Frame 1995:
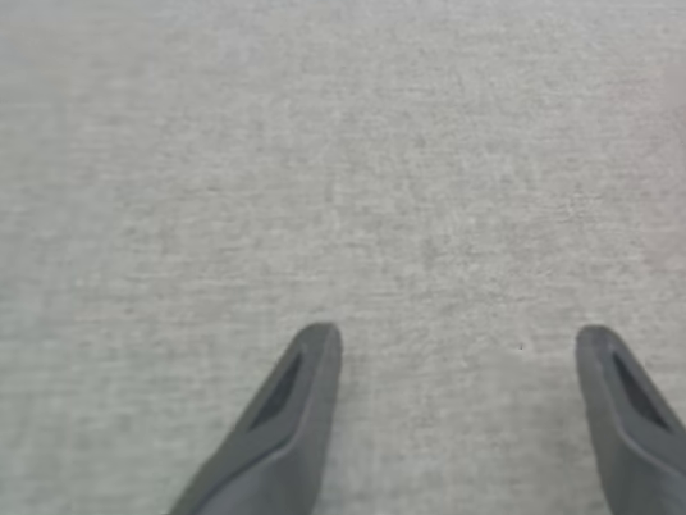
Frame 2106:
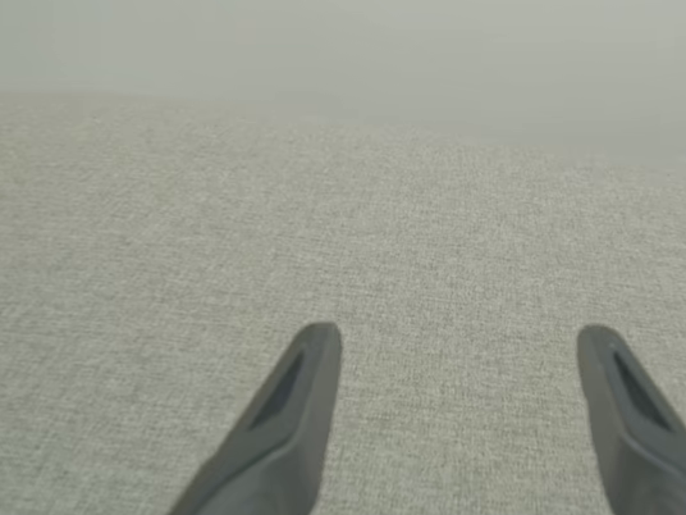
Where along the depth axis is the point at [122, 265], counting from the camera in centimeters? 26 centimetres
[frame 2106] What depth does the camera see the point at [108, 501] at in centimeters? 18 centimetres
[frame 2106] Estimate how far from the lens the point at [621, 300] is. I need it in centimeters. 24 centimetres
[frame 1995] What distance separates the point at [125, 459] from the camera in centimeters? 10 centimetres
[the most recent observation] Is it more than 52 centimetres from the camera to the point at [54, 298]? no
